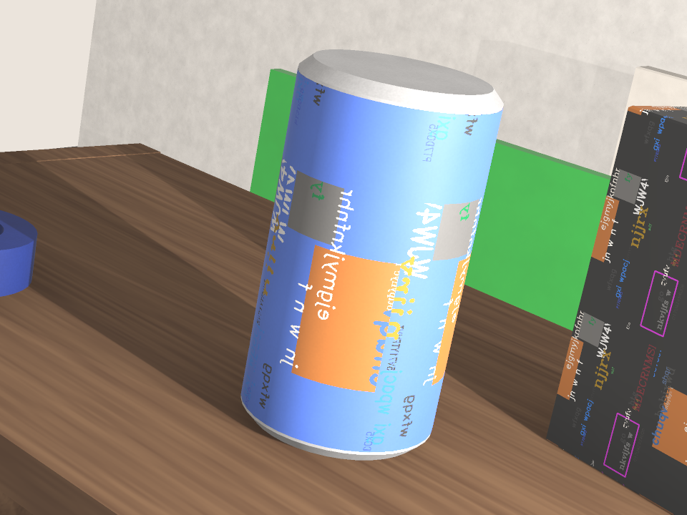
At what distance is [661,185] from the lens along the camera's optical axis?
0.445m

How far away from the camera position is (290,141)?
0.432m

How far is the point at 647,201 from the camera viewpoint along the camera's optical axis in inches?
17.72

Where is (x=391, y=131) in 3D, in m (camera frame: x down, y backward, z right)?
(-0.037, -0.409, 0.014)

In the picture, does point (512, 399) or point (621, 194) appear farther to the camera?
point (512, 399)

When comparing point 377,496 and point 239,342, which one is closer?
point 377,496

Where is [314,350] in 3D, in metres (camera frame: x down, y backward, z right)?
(0.029, -0.432, -0.009)

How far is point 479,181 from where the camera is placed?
0.430m

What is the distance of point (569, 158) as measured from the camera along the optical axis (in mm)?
4027

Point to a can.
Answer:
(368,252)

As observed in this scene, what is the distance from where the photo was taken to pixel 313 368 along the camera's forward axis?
43.4cm

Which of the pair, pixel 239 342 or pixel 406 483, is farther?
pixel 239 342

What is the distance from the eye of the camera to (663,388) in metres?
0.450

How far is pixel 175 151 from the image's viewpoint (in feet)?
17.620

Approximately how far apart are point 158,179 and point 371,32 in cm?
390.7

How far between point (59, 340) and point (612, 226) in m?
0.198

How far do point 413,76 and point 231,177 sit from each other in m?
4.735

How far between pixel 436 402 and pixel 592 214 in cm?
109.1
